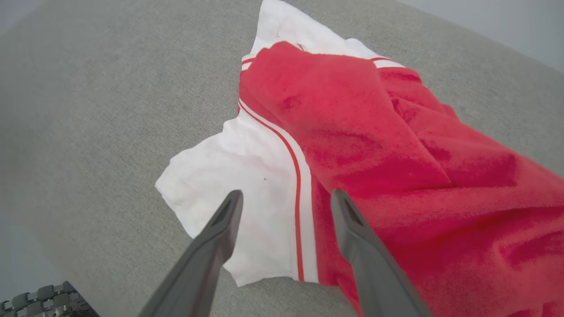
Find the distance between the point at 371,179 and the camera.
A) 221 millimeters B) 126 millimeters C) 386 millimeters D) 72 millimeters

B

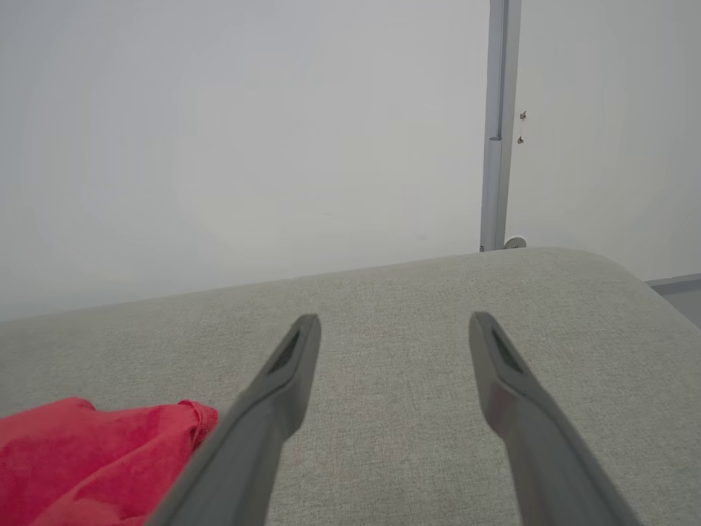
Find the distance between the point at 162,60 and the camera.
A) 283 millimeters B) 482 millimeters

B

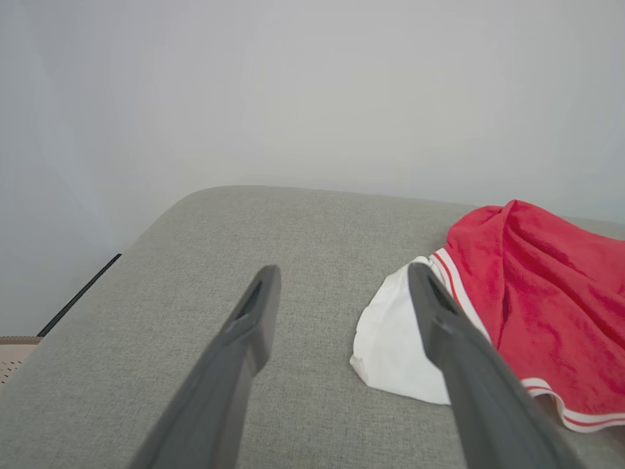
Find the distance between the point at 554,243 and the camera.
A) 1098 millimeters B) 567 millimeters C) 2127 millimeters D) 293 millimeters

D

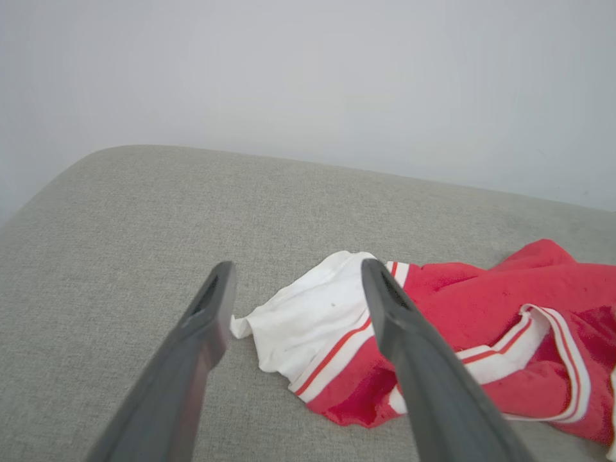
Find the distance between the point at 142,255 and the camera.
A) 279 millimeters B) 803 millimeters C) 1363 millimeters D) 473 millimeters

A

